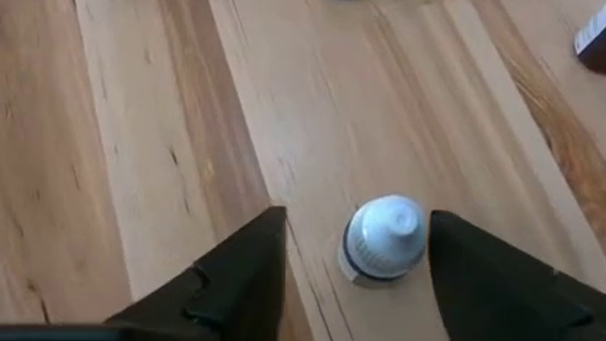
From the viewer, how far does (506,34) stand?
15.6 centimetres

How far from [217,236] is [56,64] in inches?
3.10

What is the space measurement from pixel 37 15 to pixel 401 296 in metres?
0.148

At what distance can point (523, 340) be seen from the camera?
6.4 cm

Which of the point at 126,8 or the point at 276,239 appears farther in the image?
the point at 126,8

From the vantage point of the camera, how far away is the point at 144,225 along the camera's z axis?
0.137 metres

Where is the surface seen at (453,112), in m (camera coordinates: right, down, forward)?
(0.048, -0.018, 0.147)

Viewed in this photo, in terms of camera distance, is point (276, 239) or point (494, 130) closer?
point (276, 239)

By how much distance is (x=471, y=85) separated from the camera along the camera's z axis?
0.492ft

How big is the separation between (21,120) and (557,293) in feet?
0.495

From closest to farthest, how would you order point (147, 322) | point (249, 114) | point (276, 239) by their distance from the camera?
1. point (147, 322)
2. point (276, 239)
3. point (249, 114)

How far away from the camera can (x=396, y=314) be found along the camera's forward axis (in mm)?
128

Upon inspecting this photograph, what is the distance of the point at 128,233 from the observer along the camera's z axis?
0.136 meters

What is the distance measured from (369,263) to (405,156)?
52mm

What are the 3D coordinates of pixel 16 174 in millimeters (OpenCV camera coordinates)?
(-84, 1, 142)

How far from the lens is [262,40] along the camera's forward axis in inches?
6.13

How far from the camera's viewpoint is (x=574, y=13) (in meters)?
0.158

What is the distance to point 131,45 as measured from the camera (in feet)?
0.510

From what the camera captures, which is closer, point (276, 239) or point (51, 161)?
point (276, 239)

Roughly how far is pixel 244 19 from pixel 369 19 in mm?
42

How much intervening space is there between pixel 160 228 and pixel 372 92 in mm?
76

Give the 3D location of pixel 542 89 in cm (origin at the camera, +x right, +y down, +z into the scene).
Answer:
(7.8, -2.6, 14.9)

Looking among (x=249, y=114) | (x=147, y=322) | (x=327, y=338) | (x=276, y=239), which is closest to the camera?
(x=147, y=322)
